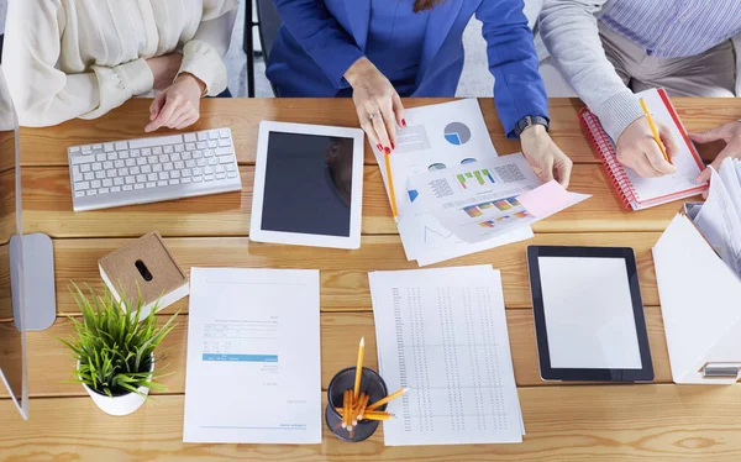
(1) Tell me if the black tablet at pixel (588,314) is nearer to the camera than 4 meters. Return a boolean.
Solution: True
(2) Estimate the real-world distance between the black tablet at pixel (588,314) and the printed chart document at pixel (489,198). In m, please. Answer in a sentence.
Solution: That's roughly 0.25 meters.
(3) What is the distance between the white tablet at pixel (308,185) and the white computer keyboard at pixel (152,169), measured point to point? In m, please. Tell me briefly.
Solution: About 0.27 meters.
